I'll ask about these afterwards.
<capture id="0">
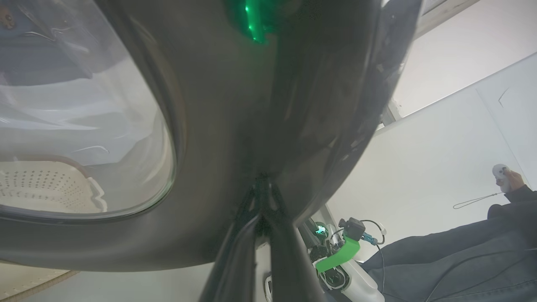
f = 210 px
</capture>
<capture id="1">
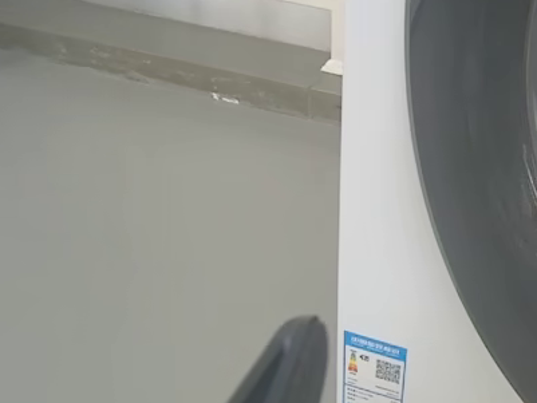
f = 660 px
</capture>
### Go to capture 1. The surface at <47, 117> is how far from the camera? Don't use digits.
one hundred forty-five centimetres

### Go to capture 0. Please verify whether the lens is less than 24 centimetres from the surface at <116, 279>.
nope

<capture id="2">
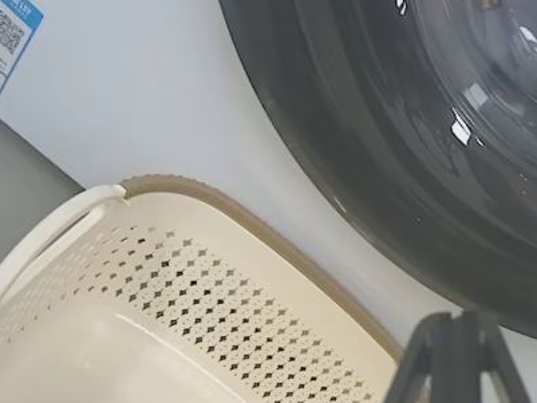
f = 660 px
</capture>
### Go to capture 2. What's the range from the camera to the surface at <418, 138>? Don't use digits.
thirty-seven centimetres

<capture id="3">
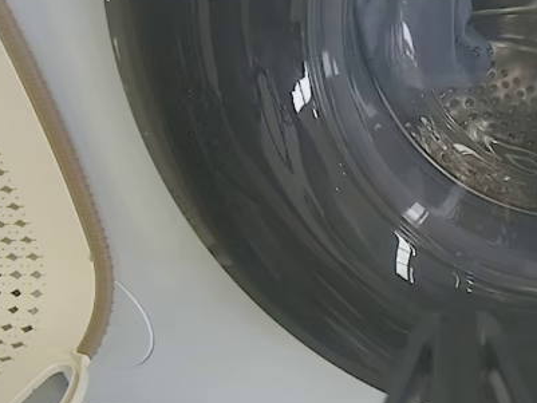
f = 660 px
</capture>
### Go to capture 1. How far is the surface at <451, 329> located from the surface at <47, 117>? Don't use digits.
one hundred eight centimetres

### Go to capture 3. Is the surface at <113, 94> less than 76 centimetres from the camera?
yep

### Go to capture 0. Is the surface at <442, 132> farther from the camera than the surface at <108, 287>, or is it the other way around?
the surface at <442, 132>

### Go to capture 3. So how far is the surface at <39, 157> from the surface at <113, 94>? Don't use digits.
seven centimetres

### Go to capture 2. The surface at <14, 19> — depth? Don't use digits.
fifty centimetres

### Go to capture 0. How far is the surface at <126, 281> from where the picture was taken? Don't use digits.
forty-seven centimetres

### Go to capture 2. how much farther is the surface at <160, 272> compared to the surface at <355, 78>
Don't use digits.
seventeen centimetres

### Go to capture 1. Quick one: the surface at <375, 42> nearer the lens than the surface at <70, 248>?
yep

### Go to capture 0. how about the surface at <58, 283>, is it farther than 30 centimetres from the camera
yep

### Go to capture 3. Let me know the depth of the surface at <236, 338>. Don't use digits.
fifty-one centimetres

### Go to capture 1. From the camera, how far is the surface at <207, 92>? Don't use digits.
one hundred fifty centimetres

